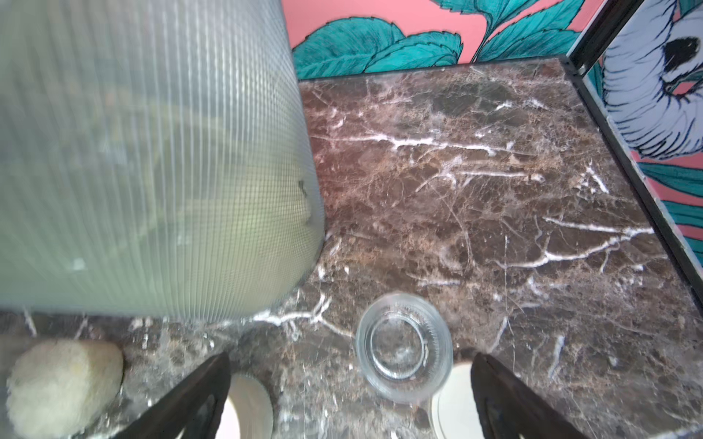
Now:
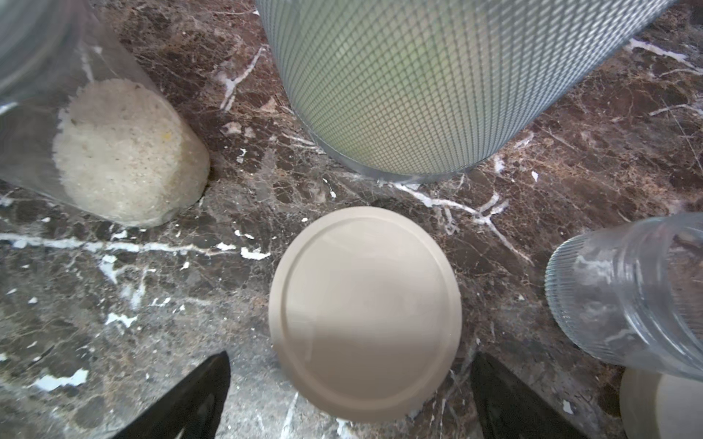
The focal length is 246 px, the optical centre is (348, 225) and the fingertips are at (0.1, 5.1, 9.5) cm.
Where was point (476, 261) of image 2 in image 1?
[316, 353]
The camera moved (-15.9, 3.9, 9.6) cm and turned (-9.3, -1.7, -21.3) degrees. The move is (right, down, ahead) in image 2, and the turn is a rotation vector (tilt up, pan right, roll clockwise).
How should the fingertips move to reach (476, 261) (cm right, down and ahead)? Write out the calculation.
Same point in image 1: (316, 353)
Lens distortion: small
With the camera's turn undone = (316, 353) rotated by (9.3, 1.7, 21.3) degrees = (291, 289)
Parallax in x = 291 - 476 = -185 px
Pixels from centre = 291 - 348 = -57 px
Depth = (focal length × move right - pixels from centre × move ahead) / parallax = (246 × (-15.9) - (-57) × 9.6) / (-185) = (-3911.4 - (-547.2)) / (-185) = -3364.2 / (-185) = 18.2 cm
Right of the camera ≈ 9.5 cm
Down from the camera ≈ 2.5 cm
Offset = (right, down, depth) - fingertips = (9.5, 2.5, 18.2) - (0.1, 5.1, 9.5) = (9.4, -2.6, 8.7) cm
Between the fingers? no
